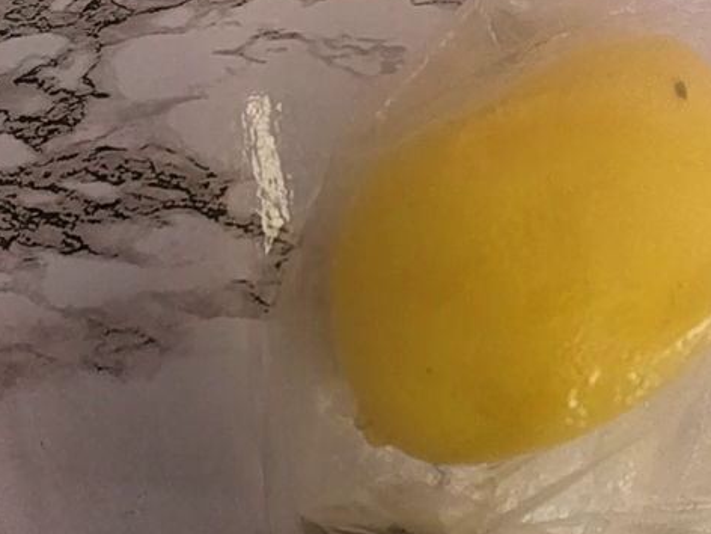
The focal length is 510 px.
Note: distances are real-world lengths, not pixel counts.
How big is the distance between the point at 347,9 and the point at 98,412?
0.105 metres

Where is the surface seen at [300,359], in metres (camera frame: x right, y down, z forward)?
(-0.011, 0.019, 0.102)

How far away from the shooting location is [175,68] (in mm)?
101

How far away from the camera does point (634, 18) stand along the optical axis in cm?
13.9

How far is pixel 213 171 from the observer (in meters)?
0.101

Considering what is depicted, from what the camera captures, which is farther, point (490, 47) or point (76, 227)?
point (490, 47)

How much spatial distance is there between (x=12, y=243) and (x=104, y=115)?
0.107 ft

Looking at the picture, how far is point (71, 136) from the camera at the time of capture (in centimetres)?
9.4

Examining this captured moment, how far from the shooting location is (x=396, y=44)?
115 mm

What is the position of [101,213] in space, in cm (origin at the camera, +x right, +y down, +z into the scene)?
(-5.2, -1.1, 9.5)

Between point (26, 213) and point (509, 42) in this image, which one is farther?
point (509, 42)

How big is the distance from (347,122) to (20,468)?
0.336 feet

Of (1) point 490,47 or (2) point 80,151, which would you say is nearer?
(2) point 80,151

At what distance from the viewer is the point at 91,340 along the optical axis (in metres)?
0.092

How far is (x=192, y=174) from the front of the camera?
10.0 cm

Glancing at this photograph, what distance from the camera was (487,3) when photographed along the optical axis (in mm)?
122

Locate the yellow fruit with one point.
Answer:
[552, 237]

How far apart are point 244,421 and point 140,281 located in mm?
35
